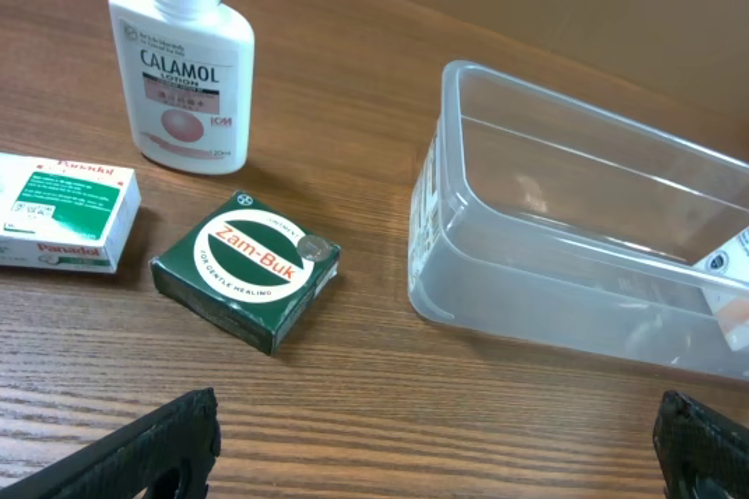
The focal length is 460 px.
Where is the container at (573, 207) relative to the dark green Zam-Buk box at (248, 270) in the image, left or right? right
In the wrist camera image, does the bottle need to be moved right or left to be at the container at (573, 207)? right
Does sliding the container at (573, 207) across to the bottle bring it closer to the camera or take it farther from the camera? closer
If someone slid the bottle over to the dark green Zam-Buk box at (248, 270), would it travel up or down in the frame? down
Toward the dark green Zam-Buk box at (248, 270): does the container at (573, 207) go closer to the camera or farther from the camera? closer
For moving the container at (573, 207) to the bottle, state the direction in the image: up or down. up
